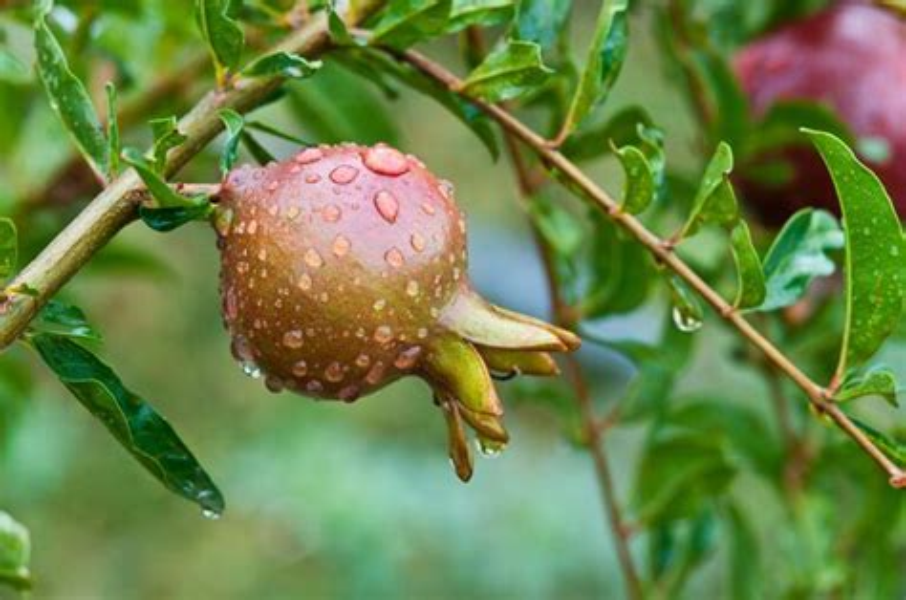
Set the gripper width for the unripe pomegranate seen at <367, 289>: how wide is it? A rough figure will do. -> about 0.04 metres
Before I go further, how long is the green leaf seen at <129, 419>? A rough figure will do. -> about 0.04 metres
How much does the unripe pomegranate seen at <367, 289> measure along its longest side? A rough figure will do. -> about 0.06 metres
What's the distance from my viewpoint to the green leaf seen at <129, 419>? A rough figure will do. -> about 0.43 metres
what depth is the unripe pomegranate seen at <367, 289> at
A rough figure will do. -> about 0.41 metres
